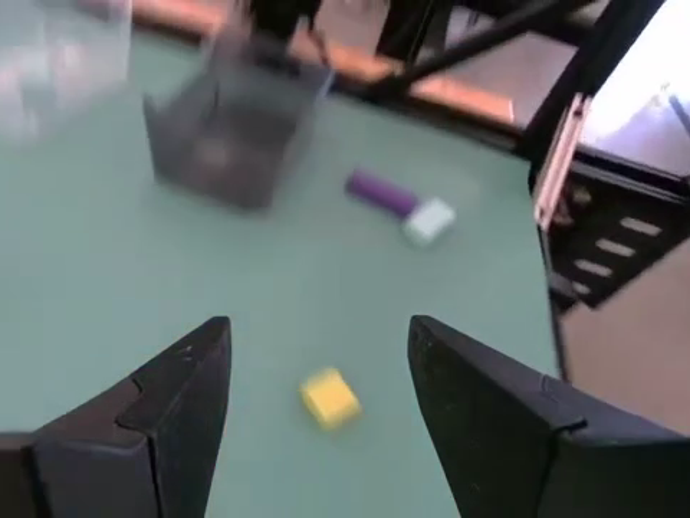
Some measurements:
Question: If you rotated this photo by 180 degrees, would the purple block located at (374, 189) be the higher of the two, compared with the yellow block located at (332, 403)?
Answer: no

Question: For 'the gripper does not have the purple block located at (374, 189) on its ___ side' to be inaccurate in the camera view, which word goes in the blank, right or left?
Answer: right

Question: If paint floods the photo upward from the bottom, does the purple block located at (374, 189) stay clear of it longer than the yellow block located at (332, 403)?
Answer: yes

